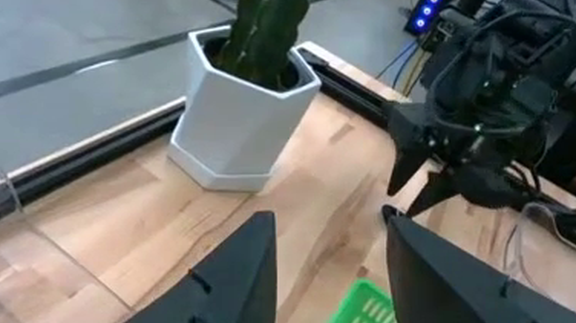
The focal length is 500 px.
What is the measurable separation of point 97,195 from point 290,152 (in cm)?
24.3

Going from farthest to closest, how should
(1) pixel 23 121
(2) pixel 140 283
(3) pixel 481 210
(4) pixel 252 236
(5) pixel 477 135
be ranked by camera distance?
(1) pixel 23 121
(3) pixel 481 210
(5) pixel 477 135
(2) pixel 140 283
(4) pixel 252 236

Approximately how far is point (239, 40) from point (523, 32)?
0.265 meters

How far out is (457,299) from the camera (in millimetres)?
72

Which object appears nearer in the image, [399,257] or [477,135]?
[399,257]

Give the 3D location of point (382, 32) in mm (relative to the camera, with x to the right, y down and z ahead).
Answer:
(587, -802, 3060)

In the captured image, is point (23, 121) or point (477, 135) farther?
point (23, 121)

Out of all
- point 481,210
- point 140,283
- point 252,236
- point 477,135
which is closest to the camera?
point 252,236

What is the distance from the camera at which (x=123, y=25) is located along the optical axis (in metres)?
2.371

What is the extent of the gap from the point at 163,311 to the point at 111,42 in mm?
2376

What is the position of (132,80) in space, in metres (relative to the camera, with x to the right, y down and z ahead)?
(-0.655, -0.343, 2.089)

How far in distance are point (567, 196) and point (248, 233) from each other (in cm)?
87.4

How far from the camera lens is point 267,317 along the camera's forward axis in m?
0.088

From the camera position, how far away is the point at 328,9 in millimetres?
3008

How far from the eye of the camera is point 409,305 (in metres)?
0.092

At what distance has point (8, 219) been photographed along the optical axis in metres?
0.393

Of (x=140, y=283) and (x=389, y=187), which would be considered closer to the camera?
(x=140, y=283)

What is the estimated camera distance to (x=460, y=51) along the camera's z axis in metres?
0.483

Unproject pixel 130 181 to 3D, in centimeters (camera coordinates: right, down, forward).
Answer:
(-14.7, 1.9, 46.8)

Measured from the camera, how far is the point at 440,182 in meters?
0.533

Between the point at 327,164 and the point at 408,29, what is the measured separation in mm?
2936

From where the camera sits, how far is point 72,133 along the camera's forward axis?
1.737 m

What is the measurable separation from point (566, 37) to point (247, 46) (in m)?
0.296
